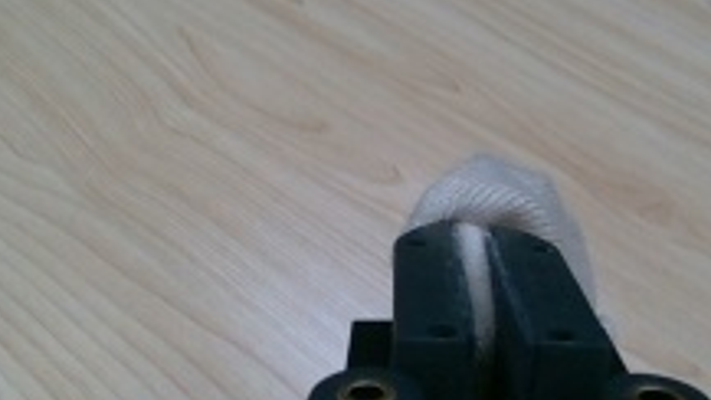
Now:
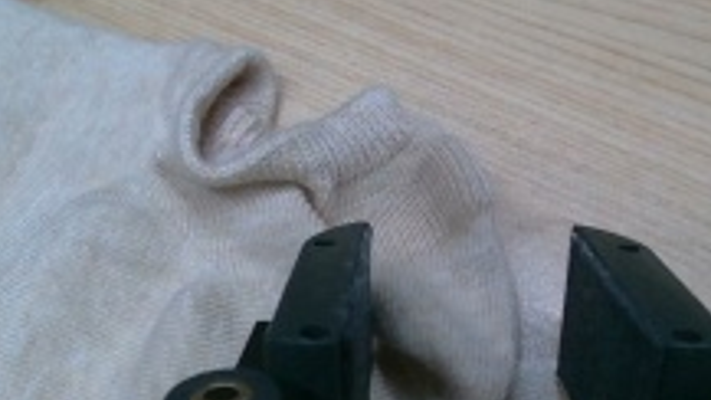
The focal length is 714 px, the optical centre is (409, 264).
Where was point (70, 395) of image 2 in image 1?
out of view
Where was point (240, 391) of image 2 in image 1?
on the gripper
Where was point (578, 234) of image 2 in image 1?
on the gripper
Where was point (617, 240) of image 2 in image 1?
on the gripper
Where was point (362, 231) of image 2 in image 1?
on the gripper
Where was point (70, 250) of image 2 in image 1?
out of view
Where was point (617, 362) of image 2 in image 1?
on the gripper
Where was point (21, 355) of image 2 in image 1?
out of view
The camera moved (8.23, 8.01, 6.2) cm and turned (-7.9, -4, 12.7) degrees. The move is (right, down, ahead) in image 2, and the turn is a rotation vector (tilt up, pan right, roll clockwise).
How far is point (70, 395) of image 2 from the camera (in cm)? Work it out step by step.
Match in image 1: out of view, so can't triangulate
Depth by eye ~ 10.3 cm
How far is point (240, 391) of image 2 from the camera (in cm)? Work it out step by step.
Match in image 1: it moves with the camera, so can't triangulate
Depth by eye ~ 7.0 cm
